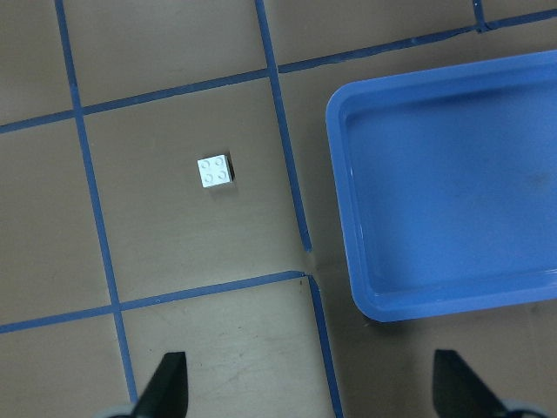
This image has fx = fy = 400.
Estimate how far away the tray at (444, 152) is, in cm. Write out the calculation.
True span ~ 26.6 cm
Opposite edges: (439, 68), (472, 309)
Apparent span = sqrt((472 - 439)**2 + (309 - 68)**2) = 243 px
Depth = focal length * true span / apparent span = 400 * 26.6 / 243 = 43.8 cm
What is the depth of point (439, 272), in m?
0.469
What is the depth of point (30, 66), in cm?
49.6
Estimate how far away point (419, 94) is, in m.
0.462
